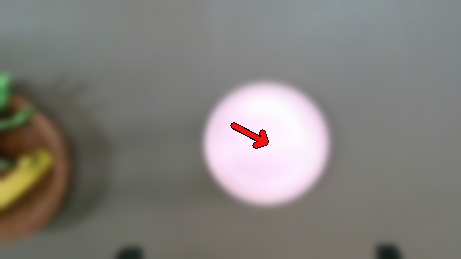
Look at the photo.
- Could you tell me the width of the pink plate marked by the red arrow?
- I'd estimate 199 millimetres.
